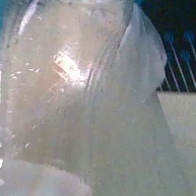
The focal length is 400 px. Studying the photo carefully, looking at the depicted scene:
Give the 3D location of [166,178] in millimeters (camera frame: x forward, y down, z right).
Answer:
(475, 92, 77)

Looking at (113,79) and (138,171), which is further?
(138,171)

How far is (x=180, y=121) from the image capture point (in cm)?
71.8

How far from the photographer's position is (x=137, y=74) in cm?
40.0

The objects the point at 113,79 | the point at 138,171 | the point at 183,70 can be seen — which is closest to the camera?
the point at 113,79

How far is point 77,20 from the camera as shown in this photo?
0.17 metres

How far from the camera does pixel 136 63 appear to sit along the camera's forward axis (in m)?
0.40

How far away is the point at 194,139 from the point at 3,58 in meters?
0.55

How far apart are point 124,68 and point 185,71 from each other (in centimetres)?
37.9

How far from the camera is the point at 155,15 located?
0.68 meters

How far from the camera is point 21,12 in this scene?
0.16m

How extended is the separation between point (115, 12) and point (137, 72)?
0.22m

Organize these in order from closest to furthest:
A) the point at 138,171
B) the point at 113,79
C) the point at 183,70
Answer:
1. the point at 113,79
2. the point at 138,171
3. the point at 183,70

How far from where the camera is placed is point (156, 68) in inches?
17.24

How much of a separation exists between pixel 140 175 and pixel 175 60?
34.2 cm

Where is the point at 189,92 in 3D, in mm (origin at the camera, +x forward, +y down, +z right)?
(762, -12, 166)

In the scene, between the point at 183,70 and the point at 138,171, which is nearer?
the point at 138,171

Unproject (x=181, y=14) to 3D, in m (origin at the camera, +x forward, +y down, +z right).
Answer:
(0.655, -0.134, 0.132)

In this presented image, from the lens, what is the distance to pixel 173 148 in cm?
50.1

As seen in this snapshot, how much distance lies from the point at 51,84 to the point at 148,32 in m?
0.29

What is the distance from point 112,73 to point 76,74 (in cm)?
19.6

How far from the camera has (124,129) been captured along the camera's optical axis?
39.6 cm
